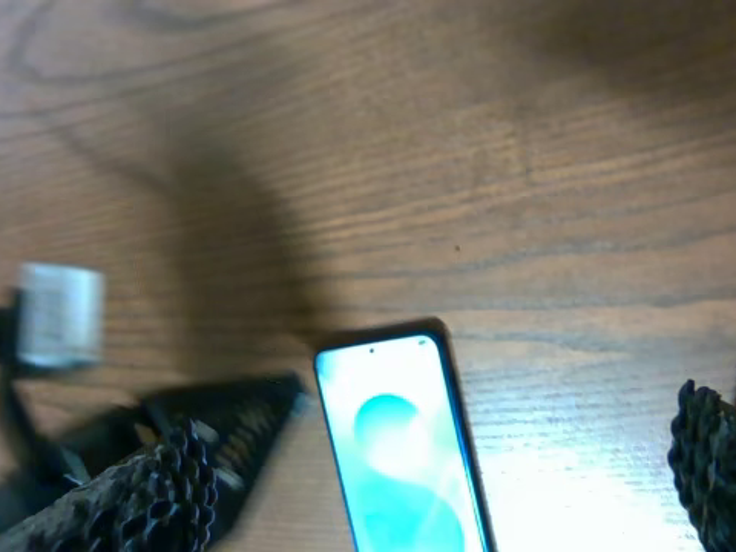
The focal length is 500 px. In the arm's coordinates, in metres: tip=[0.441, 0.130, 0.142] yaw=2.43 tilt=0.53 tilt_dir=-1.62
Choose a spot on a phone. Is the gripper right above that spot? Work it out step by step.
Phone: pixel (385, 368)
Spot straight below the gripper: (532, 342)
Gap right in the picture ≈ -0.073 m
Gap up in the picture ≈ -0.017 m
Picture right, in the arm's axes = (cos(yaw), sin(yaw)) = (cos(2.43), sin(2.43)) = (-0.757, 0.653)
Picture up, in the arm's axes = (-sin(yaw), cos(yaw)) = (-0.653, -0.757)
Move = gap right * picture right + gap up * picture up = -0.073 * (-0.757, 0.653) + (-0.017) * (-0.653, -0.757) = (0.066, -0.035) m
Target = tip + move = (0.441, 0.130) + (0.066, -0.035) = (0.507, 0.095) m
Length of the move = sqrt(0.066^2 + (-0.035)^2) = 0.075 m
Lined up (within 0.02 m)? 0.075 >= 0.02, so no
